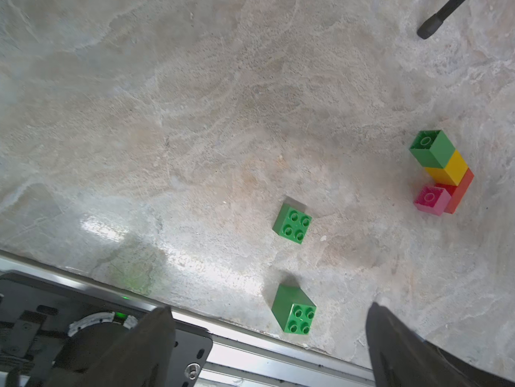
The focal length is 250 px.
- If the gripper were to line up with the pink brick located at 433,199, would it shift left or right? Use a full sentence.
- Horizontally, the pink brick located at 433,199 is offset from the gripper to the right.
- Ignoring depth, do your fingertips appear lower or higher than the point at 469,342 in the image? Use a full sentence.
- The fingertips are higher in the image.
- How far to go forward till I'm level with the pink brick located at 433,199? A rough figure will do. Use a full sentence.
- Measured along the approach axis, the fingertips are short of the pink brick located at 433,199 by 23 cm.
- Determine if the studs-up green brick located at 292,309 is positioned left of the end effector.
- no
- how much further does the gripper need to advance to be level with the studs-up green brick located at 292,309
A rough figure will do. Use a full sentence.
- For the fingertips to be even with the studs-up green brick located at 292,309, the arm must advance 12 cm.
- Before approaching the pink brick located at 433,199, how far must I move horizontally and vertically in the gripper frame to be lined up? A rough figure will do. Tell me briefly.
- Go 22 cm to the right and 10 cm down.
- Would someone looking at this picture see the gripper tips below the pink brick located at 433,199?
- Yes.
